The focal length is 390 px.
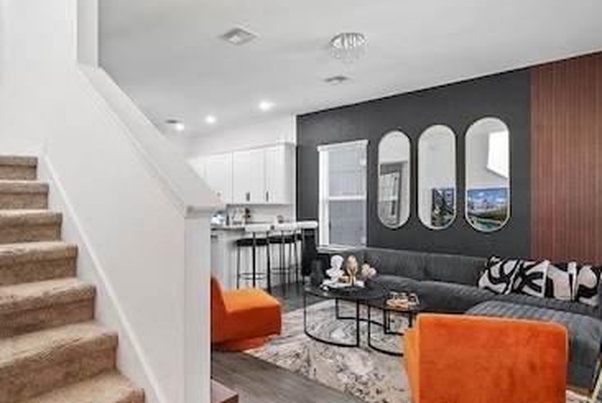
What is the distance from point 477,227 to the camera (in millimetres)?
5240

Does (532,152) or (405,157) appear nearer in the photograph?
(532,152)

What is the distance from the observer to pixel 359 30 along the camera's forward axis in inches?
145

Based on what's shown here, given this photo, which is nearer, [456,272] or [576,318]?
[576,318]

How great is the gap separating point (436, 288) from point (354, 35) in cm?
283

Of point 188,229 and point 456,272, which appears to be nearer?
point 188,229

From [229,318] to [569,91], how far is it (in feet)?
14.0

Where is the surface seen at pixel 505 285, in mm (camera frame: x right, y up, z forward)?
(2133, -909, 4535)

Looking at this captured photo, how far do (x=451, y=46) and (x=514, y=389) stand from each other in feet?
10.5

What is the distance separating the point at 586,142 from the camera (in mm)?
4564

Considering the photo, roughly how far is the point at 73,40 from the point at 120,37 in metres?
1.52

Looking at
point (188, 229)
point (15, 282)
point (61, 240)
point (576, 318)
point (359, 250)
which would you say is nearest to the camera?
point (188, 229)

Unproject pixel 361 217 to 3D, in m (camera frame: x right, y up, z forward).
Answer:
(0.87, -0.27, 6.35)

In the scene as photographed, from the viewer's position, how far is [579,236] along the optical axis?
461cm

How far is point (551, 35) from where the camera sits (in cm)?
399

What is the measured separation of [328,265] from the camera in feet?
21.0

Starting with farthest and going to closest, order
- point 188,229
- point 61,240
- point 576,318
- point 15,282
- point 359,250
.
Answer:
point 359,250 > point 576,318 > point 61,240 > point 15,282 > point 188,229

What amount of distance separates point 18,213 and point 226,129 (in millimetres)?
6162

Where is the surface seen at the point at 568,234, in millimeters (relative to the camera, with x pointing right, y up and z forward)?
(2813, -367, 4675)

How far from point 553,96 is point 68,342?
17.0 ft

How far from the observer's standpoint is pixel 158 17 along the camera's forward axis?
330 cm

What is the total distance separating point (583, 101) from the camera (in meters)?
4.58

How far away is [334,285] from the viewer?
3874 mm
